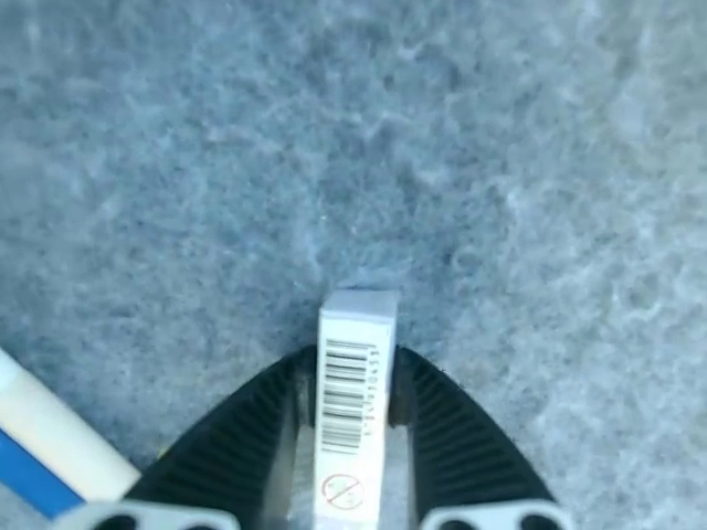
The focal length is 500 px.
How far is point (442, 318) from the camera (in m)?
0.117
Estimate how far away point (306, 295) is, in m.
0.115
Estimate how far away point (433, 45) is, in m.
0.098
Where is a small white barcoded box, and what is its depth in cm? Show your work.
Pixel: (356, 320)
Endpoints: (316, 408), (387, 411)
Span in pixels = √((387 - 316)² + (411 - 408)²) = 71 px
Real span ≈ 1.5 cm
Distance = focal length · real span / span in pixels = 500 · 1.5 / 71 = 10.6 cm
